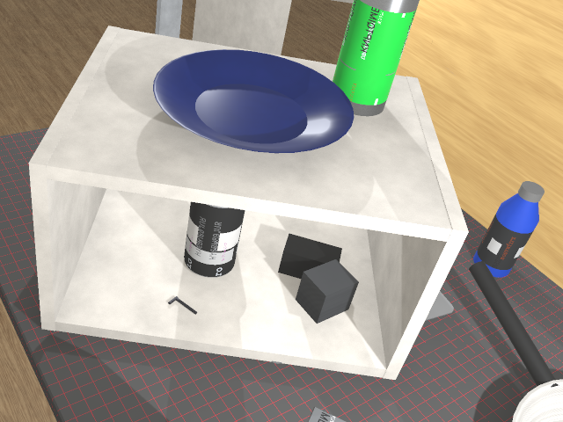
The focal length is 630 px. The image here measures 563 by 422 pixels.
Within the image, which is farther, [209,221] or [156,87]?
[209,221]

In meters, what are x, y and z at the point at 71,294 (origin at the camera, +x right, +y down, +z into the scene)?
(-0.246, 0.099, 0.733)

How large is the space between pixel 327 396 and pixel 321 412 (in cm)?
25.1

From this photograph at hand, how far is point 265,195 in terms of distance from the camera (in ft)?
1.943

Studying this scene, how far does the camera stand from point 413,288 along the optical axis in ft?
2.265

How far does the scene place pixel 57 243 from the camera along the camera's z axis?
2.150ft

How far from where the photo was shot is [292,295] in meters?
0.800

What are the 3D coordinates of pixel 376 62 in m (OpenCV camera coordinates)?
(0.104, -0.163, 0.704)

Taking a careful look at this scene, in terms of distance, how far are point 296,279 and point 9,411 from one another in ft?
3.356

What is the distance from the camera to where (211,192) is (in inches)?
22.94

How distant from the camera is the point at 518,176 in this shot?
121.3cm

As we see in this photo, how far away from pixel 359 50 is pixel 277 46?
153.8cm

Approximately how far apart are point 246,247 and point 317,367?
19.7 cm

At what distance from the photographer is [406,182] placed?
0.654 meters

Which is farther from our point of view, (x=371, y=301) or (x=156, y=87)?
(x=371, y=301)

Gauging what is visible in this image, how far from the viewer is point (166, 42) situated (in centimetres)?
80.4
